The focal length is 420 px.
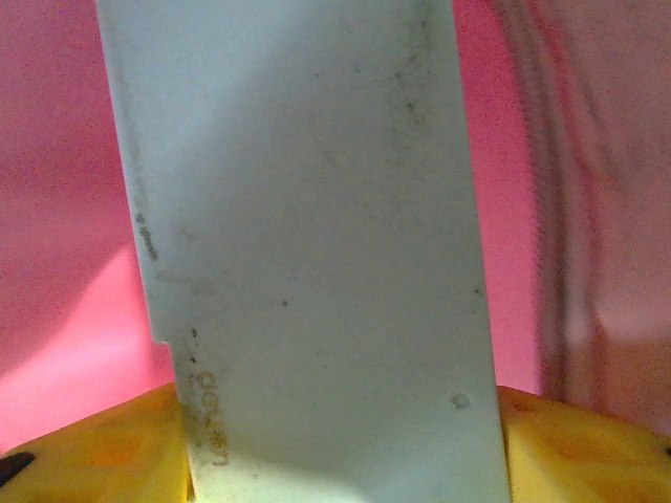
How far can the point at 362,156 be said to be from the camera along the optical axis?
69mm

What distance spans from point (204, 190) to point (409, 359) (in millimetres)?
45

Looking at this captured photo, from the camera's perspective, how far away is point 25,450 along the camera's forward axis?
0.216ft

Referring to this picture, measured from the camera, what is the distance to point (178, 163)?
70 mm

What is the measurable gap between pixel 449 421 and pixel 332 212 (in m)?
0.041

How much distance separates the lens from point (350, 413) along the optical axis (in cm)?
7.1

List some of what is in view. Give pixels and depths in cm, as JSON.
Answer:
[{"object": "pencil case", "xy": [304, 231], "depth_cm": 7.0}]

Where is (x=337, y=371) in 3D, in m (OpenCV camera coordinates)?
(0.000, 0.020, 0.071)

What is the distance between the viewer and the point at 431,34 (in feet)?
0.221

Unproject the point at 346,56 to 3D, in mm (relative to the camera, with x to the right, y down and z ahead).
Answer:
(2, -33, 68)

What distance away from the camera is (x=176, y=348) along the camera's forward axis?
72 mm

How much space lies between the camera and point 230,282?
0.234 feet

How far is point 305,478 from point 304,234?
0.043 m

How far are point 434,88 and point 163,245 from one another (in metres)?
0.053

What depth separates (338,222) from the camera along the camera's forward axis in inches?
2.75
